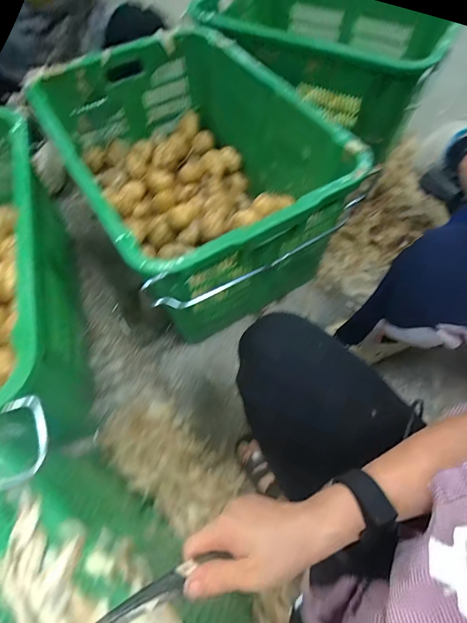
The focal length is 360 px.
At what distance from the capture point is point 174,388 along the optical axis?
803 mm

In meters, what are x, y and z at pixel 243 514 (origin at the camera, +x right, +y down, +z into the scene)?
(0.008, 0.175, 0.310)

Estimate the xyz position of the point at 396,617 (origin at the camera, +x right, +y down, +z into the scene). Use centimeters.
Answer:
(12.4, 23.4, 27.3)

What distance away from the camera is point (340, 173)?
2.358 ft

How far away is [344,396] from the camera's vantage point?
0.436 meters

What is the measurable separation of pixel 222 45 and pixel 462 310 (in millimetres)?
725

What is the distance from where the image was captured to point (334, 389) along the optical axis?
43.5 centimetres

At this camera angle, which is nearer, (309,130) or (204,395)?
(309,130)

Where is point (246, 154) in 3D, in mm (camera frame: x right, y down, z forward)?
(35, -414, 945)

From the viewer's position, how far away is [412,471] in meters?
0.330

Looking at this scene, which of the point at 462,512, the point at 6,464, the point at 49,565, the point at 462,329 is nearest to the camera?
the point at 462,512

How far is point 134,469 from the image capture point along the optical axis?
0.698 metres

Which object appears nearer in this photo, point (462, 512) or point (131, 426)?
point (462, 512)

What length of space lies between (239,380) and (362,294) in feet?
1.895

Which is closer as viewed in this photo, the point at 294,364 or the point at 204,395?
the point at 294,364

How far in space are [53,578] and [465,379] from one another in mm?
822

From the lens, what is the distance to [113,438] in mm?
741

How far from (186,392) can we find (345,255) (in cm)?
54.3

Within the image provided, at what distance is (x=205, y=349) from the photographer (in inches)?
33.30

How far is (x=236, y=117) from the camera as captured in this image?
2.814ft

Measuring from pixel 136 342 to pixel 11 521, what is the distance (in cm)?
52.2

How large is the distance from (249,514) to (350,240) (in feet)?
2.696

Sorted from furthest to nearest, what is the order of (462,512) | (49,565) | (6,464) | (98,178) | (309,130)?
(98,178), (309,130), (6,464), (49,565), (462,512)
